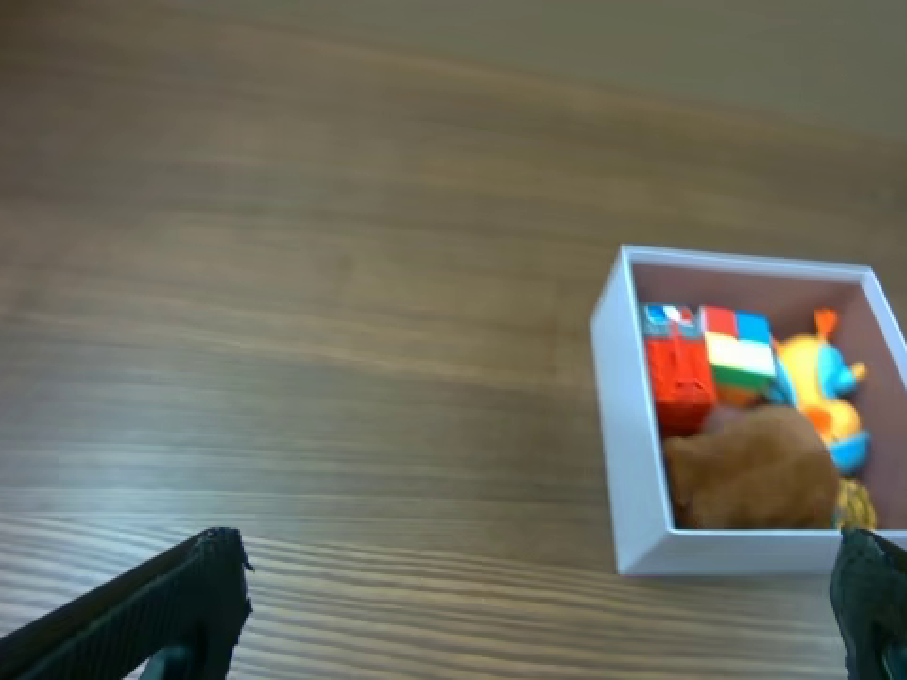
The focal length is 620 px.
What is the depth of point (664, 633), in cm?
36.6
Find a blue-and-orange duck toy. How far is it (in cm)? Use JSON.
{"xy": [817, 376], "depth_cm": 43.6}
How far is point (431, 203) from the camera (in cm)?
52.0
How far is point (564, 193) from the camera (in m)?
0.555
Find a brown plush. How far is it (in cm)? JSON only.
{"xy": [754, 480], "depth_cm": 35.0}
